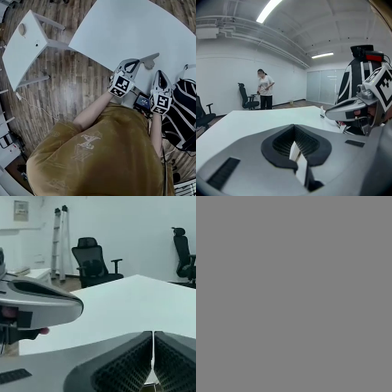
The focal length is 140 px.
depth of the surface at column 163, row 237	2.1 m
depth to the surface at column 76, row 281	3.5 m
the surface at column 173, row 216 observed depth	1.9 m
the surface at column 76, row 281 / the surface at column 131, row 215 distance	2.0 m
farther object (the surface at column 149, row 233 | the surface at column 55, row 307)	The surface at column 149, row 233
